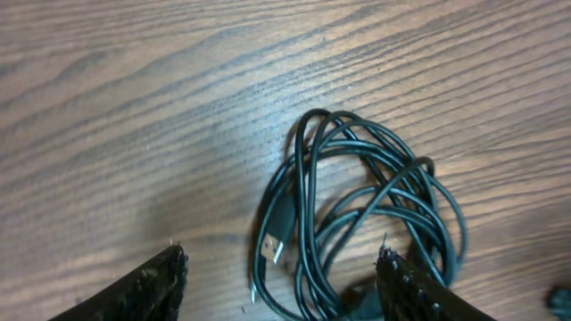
Is the plug near [273, 242] within a radius of 0.04 meters around the gripper fingertips? Return a boolean. Answer: false
